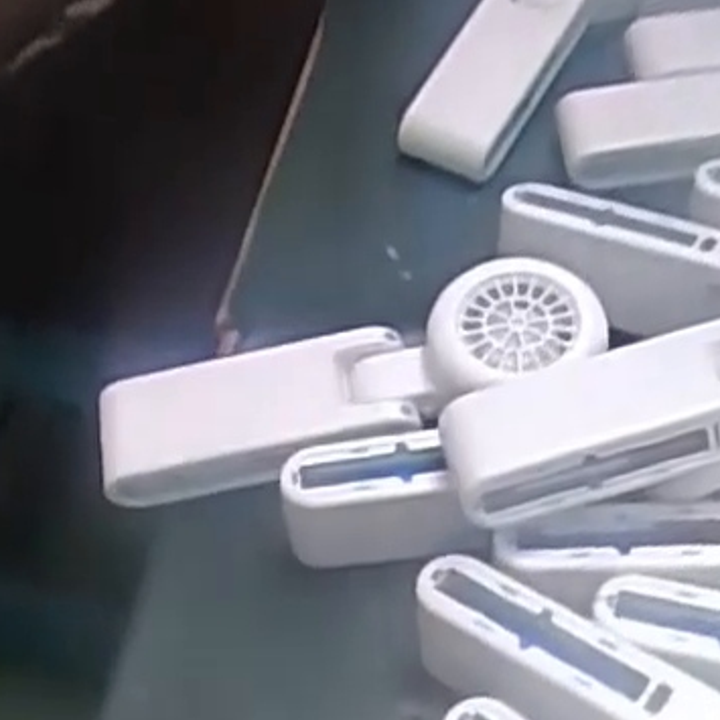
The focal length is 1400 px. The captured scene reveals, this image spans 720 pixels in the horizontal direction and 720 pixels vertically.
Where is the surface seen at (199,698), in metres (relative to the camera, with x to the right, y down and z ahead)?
(-0.048, 0.101, 0.415)

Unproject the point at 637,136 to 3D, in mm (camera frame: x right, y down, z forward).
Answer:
(106, -85, 535)

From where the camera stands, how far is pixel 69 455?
0.967m

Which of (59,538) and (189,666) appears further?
(59,538)

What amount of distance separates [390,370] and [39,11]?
328 millimetres

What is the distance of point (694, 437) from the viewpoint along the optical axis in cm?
38.8

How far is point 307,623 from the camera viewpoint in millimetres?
432

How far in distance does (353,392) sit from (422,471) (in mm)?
47

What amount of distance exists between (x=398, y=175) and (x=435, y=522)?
0.613 feet

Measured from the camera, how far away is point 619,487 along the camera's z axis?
0.399 meters

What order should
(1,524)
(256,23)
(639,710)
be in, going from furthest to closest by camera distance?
(1,524)
(256,23)
(639,710)

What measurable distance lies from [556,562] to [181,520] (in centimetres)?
12.2

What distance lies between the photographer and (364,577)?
441 millimetres

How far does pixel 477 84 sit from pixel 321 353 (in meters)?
0.140

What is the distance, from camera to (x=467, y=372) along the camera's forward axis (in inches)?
17.05

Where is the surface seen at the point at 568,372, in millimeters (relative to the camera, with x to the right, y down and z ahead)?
(63, 4, 423)

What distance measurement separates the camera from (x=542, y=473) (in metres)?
0.391

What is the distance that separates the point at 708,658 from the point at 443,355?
0.124m

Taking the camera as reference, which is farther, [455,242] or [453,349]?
[455,242]

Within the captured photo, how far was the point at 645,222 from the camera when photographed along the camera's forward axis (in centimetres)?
48.3

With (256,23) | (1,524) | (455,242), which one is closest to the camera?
(455,242)

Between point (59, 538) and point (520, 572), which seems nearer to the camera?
point (520, 572)

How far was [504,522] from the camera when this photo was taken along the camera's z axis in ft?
1.318
